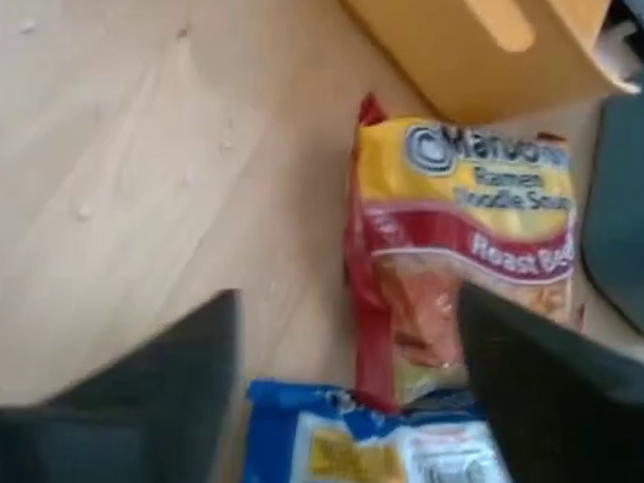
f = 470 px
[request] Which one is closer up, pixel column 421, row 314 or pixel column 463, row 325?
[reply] pixel column 463, row 325
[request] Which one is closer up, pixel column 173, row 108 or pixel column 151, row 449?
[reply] pixel column 151, row 449
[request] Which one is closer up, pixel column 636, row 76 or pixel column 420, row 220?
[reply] pixel column 420, row 220
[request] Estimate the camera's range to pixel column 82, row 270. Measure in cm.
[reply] 13.1
